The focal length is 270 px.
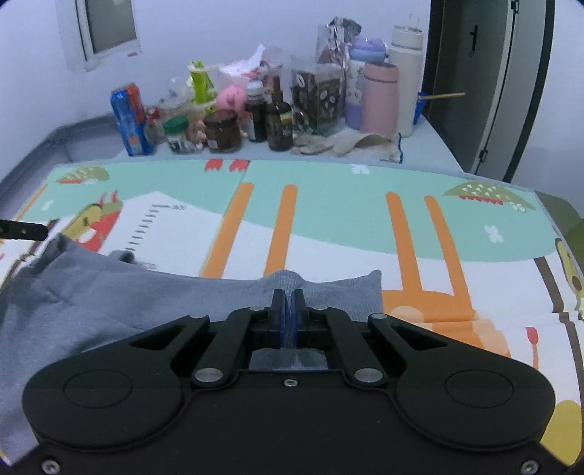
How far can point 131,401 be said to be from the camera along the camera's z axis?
0.04m

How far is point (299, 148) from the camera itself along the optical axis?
508mm

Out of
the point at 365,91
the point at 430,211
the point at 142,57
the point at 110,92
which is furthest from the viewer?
the point at 110,92

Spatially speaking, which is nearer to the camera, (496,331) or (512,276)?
(496,331)

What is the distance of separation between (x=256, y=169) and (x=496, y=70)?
68.88 inches

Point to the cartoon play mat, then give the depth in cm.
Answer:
(328, 204), 37.5 cm

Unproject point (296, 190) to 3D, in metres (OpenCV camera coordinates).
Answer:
(0.012, -0.056, 0.400)

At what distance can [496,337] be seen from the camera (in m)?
0.21

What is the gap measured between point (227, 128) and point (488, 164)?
67.62 inches

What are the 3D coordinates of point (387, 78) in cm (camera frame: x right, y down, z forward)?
(17.7, -27.0, 41.6)

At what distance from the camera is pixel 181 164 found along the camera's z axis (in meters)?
0.47

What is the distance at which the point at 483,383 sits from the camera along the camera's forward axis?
4.3 centimetres

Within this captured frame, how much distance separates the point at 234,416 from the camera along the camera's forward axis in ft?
0.14

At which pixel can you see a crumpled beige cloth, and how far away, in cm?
[346, 144], 48.9 cm

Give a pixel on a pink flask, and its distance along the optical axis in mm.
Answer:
(377, 97), 450 mm

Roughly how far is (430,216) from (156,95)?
53.55 inches

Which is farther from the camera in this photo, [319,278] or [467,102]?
[467,102]

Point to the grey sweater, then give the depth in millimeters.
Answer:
(91,303), 190 millimeters

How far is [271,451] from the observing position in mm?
34

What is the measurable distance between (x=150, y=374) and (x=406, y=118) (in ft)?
1.94

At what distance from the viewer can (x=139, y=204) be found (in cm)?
40.0
